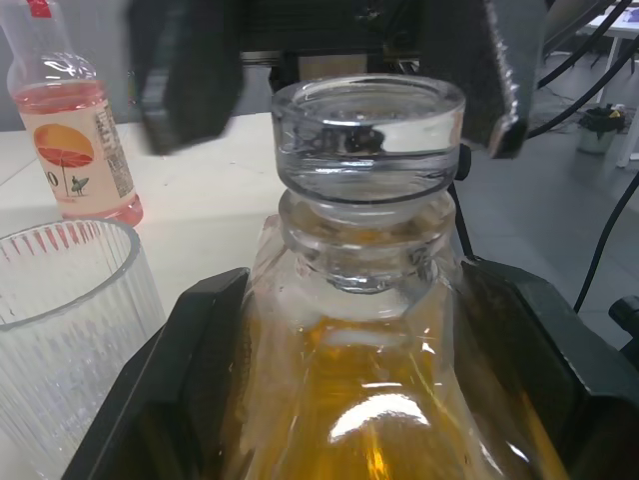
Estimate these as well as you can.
Hey, which is nearer the camera, the point at (472,319) or the point at (115,279)?
point at (472,319)
Could you estimate how much farther the point at (52,146) is from the camera than the point at (385,254) (centimetres)? Leave out the unit.
21.6
How far off is the point at (78,175) from whoever took this picture (centimetres)? Leave out the unit.
30.0
